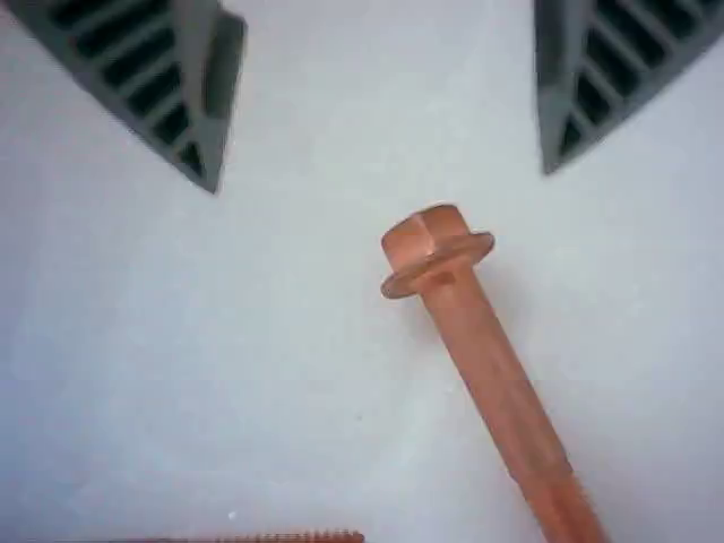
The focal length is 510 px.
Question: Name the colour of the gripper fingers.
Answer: Dark grey

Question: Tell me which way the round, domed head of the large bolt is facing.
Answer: The bolt's head is hexagonal with a flange, not a round dome, and it points toward the top of the picture, slightly to the left.

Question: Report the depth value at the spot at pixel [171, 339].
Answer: 0.206 metres.

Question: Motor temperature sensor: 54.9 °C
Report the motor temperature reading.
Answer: The motor temperature reads 54.9 °C.

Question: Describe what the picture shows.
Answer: Two ribbed gripper fingers reach in from the top over a pale surface holding a copper-coloured flanged bolt, with part of another threaded piece at the bottom left edge.

